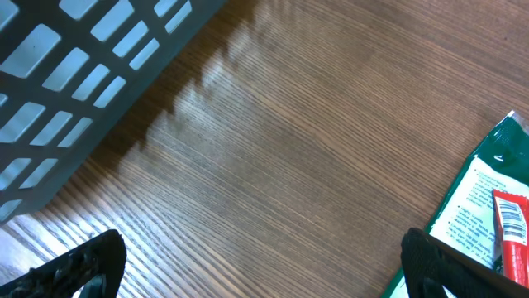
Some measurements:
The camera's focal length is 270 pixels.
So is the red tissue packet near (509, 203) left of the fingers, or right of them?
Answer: right
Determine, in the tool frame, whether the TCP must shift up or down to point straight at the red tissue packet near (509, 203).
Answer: down
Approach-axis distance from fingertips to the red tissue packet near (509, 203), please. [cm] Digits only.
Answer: 9.3
